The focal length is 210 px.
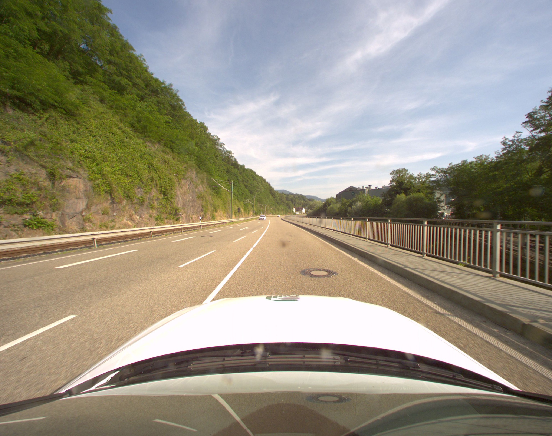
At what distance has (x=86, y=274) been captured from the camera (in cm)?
517

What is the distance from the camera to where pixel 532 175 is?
31.3 meters

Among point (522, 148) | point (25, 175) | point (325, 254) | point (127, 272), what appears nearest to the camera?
point (127, 272)

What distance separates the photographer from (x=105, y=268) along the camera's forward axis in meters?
5.87

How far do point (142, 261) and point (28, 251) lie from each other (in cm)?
678

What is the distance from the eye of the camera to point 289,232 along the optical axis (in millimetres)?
16909

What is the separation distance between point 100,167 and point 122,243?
1167 cm

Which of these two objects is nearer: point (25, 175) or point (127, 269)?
point (127, 269)

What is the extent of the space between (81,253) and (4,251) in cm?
295

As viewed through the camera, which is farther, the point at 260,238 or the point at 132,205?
the point at 132,205

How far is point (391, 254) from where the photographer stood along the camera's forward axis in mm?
6548

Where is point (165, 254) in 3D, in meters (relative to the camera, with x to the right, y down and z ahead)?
(-4.40, 1.42, 7.95)

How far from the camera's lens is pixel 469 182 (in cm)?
3537

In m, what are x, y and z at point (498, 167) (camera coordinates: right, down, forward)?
(31.26, -6.89, 29.51)

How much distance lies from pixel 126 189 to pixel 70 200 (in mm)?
5691

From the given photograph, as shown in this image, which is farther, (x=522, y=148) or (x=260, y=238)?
(x=522, y=148)

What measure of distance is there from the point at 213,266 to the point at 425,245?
6.55m

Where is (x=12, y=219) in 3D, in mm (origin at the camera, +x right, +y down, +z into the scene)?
(-14817, 135, 11450)

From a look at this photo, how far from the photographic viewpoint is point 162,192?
90.4 ft

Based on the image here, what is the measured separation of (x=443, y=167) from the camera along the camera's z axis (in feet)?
111

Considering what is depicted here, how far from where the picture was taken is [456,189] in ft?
114

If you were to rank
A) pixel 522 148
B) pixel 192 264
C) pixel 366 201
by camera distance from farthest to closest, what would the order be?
1. pixel 366 201
2. pixel 522 148
3. pixel 192 264

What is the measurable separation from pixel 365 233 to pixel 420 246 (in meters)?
4.26
